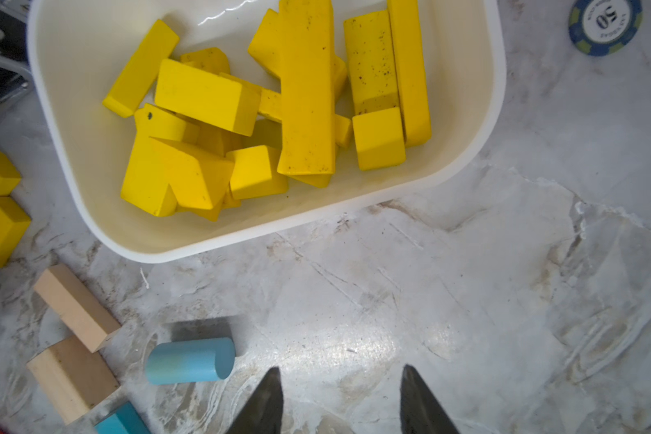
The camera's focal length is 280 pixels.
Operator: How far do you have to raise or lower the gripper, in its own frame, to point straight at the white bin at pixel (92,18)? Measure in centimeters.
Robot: Up 11.8 cm
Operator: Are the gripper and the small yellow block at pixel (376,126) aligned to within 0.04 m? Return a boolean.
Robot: False
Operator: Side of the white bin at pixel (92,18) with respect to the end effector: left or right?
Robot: Left
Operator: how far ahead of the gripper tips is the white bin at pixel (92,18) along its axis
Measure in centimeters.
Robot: 13.9 cm
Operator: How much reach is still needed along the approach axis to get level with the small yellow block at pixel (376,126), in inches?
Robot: 4.5 in
